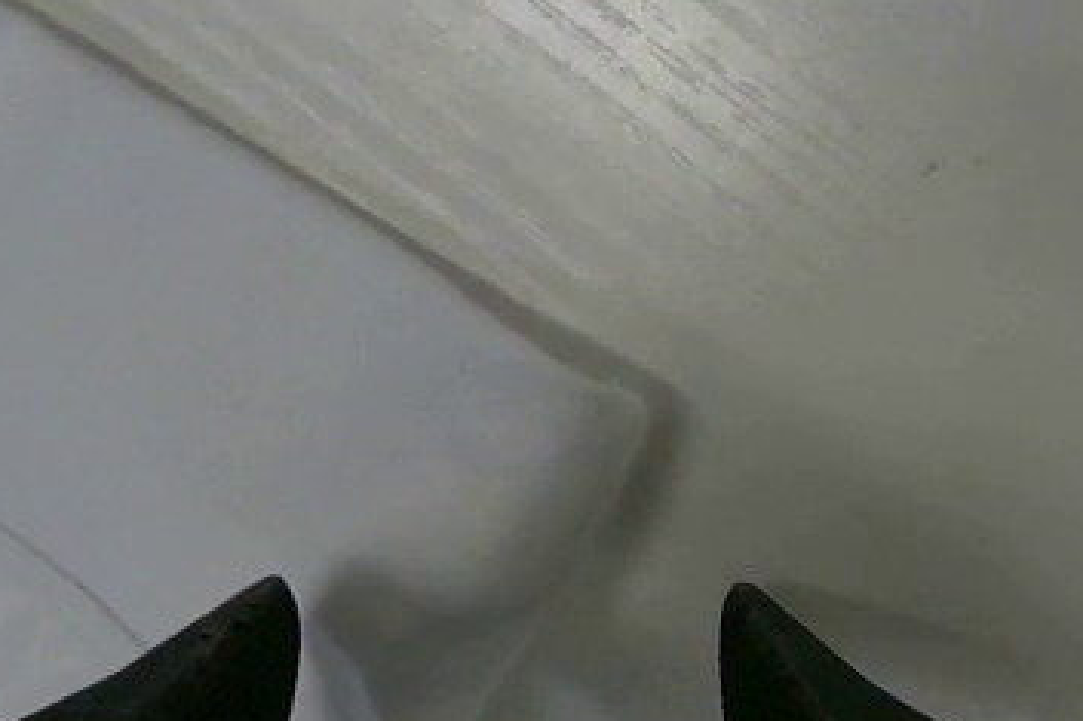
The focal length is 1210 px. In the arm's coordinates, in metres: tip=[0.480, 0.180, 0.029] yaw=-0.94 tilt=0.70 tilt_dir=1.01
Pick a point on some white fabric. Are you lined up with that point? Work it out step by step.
White fabric: pixel (72, 302)
Spot straight below the gripper: (530, 583)
Error right in the picture ≈ -0.068 m
Error up in the picture ≈ 0.034 m
Picture right, in the arm's axes = (cos(yaw), sin(yaw)) = (cos(-0.94), sin(-0.94)) = (0.590, -0.808)
Picture up, in the arm's axes = (-sin(yaw), cos(yaw)) = (0.808, 0.590)
Move = error right × picture right + error up × picture up = -0.068 × (0.590, -0.808) + 0.034 × (0.808, 0.590) = (-0.013, 0.075) m
Goal = tip + move = (0.480, 0.180) + (-0.013, 0.075) = (0.467, 0.255) m
Length of the move = √((-0.013)² + 0.075²) = 0.076 m
Lined up (within 0.02 m)? 0.076 ≥ 0.02, so no
